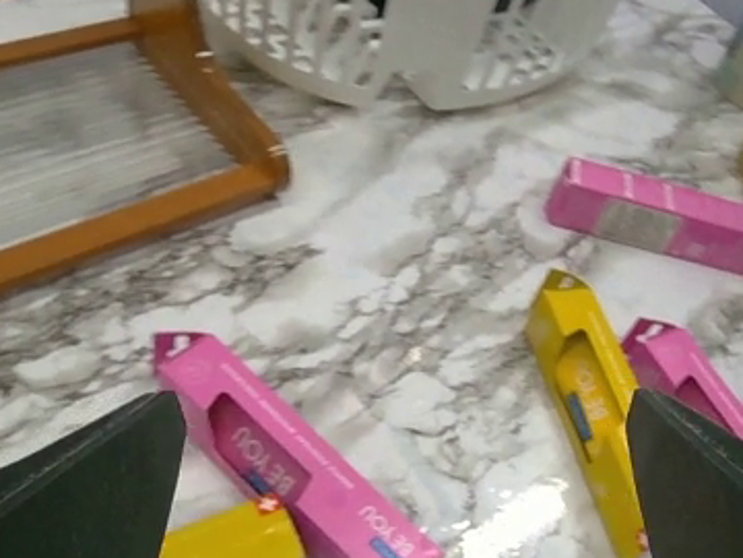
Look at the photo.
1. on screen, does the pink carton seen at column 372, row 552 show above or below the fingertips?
below
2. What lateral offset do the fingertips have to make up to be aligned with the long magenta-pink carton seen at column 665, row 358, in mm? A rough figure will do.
right by 139
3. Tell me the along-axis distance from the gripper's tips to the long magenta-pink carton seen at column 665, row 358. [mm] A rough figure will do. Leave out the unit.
193
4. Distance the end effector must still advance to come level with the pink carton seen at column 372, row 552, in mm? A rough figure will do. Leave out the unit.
62
